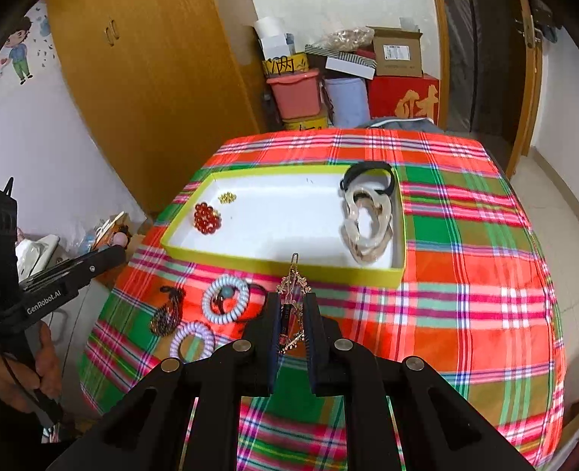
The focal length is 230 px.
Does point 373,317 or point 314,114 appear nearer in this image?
point 373,317

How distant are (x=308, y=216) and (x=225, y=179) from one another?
0.525 ft

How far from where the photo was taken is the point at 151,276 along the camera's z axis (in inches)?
10.83

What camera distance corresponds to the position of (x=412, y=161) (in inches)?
12.58

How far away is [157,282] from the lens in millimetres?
265

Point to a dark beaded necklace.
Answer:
(166, 317)

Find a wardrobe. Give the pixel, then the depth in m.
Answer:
[147,83], 0.604 m

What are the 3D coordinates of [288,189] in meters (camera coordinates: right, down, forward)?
(-0.001, -0.065, 0.327)

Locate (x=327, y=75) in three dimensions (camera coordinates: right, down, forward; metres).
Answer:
(0.165, -0.709, 0.842)

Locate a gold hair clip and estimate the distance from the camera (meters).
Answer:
[293, 287], 0.134 meters

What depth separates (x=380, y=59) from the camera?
779 millimetres

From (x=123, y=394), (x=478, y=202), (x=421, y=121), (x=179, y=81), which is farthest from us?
(x=421, y=121)

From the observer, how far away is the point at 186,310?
23.0 cm

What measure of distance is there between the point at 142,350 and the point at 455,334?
32.3 centimetres

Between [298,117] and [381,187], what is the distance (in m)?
0.817

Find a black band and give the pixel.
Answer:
(367,173)

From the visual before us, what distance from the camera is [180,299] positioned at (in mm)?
238

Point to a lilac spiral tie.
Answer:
[191, 338]

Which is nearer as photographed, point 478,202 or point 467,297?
point 467,297

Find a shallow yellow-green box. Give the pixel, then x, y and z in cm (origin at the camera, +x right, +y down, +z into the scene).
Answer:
[276, 262], at (-1.2, 2.5, 21.0)

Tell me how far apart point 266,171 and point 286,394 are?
28.0 cm

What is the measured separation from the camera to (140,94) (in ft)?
2.091

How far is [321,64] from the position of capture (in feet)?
2.650
